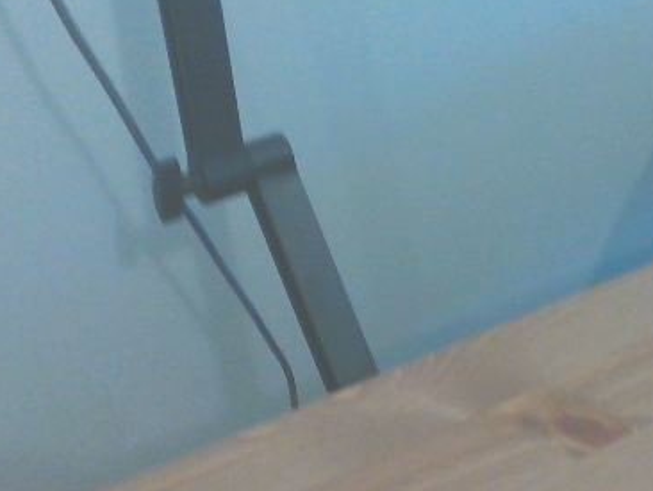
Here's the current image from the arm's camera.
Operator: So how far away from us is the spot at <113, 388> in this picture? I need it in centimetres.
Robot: Approx. 82.7 centimetres
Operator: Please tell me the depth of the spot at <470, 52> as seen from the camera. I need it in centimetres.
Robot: Approx. 83.8 centimetres
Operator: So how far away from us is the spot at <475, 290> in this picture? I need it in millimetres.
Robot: Approx. 1017 millimetres
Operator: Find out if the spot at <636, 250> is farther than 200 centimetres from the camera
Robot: No
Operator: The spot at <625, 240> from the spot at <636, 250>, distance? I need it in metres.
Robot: Approx. 0.033 metres
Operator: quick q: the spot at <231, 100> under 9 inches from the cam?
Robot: No
